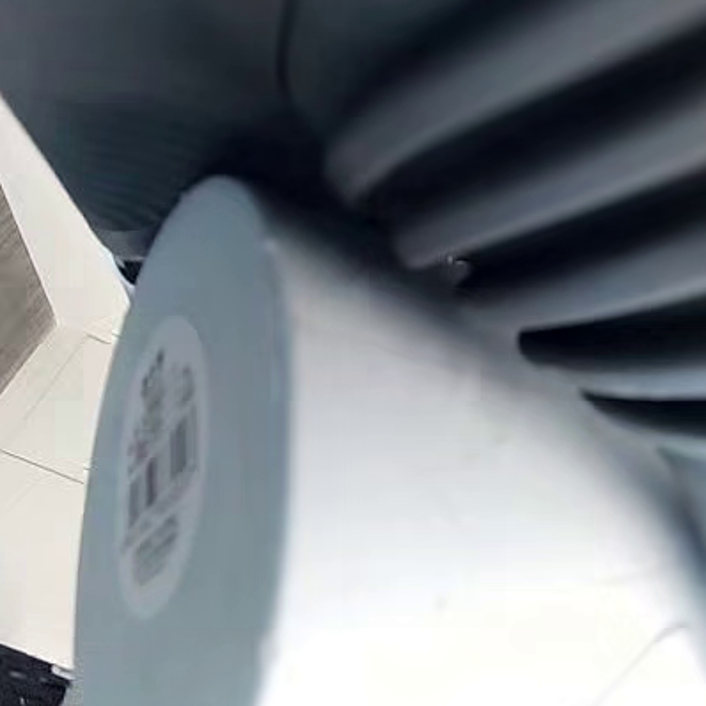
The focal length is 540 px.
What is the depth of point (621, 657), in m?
0.07
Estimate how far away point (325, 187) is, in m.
0.07
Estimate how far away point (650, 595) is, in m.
0.07
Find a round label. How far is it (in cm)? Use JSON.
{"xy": [167, 407], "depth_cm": 7.6}
